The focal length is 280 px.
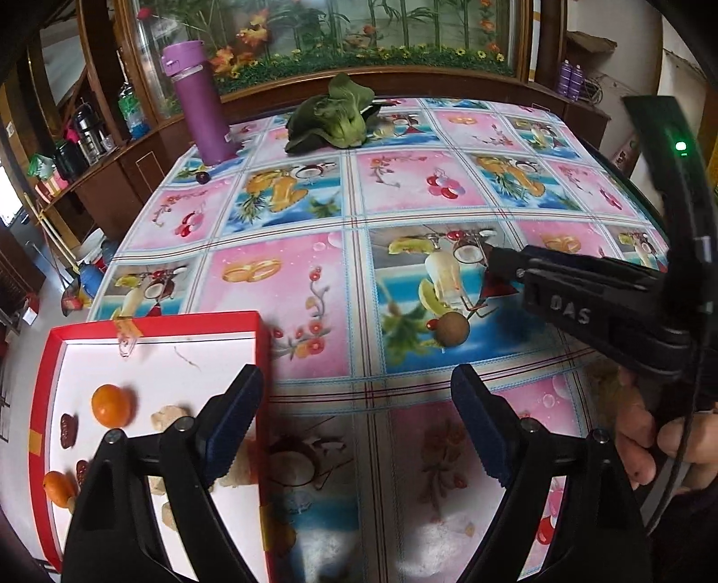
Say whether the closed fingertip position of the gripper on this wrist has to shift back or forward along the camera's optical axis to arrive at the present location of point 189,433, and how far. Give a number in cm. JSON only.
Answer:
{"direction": "back", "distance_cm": 6.5}

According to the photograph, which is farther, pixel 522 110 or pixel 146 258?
pixel 522 110

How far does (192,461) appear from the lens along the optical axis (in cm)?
5.5

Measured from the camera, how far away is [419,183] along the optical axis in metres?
0.27

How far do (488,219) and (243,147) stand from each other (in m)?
0.39

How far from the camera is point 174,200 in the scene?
310 mm

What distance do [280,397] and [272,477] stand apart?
51 mm

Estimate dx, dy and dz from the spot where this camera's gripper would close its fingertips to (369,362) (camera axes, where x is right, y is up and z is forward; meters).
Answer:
(0.009, -0.006, 0.037)

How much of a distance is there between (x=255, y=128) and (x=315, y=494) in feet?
1.84

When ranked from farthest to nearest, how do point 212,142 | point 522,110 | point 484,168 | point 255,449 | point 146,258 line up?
point 522,110 > point 212,142 > point 484,168 > point 146,258 > point 255,449

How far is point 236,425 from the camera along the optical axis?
0.08 m

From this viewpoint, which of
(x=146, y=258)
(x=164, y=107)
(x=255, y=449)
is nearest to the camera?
(x=255, y=449)

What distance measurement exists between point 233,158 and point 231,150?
0.82 inches

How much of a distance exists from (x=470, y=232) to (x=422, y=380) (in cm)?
13.9

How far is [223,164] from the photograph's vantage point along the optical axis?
357 mm

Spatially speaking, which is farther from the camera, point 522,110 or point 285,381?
point 522,110

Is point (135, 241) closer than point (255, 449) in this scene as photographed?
No

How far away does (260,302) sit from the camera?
0.20 meters

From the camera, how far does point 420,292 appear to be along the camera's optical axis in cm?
19.3

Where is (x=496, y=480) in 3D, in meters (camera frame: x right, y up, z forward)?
(0.079, -0.104, 0.114)

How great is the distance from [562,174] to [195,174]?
1.833ft

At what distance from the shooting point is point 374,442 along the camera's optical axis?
0.14 m

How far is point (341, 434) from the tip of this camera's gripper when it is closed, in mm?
46

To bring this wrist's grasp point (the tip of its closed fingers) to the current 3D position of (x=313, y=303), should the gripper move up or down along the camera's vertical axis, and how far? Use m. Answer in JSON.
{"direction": "up", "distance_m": 0.029}

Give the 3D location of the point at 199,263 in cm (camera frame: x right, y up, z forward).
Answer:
(-14.8, 3.0, 23.1)

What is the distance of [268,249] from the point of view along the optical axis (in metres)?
0.23

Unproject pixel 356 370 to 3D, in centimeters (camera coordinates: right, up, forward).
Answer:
(0.0, -4.6, 16.5)
